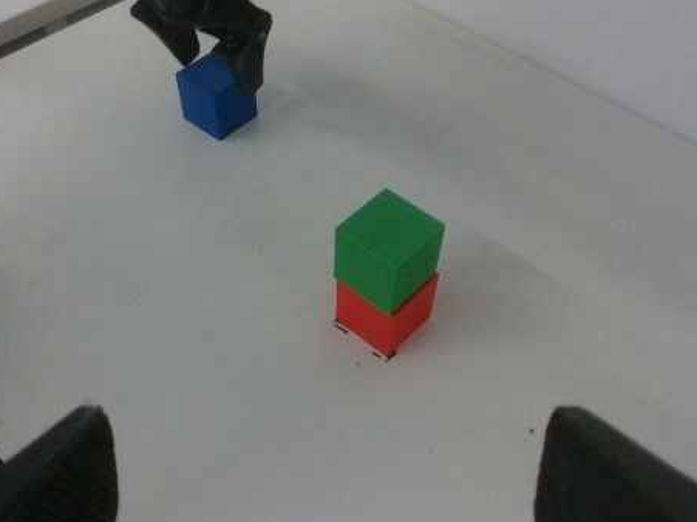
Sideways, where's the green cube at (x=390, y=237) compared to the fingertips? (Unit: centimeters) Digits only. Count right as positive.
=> +6
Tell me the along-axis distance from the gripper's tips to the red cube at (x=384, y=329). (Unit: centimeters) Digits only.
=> 33
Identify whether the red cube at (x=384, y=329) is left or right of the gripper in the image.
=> right
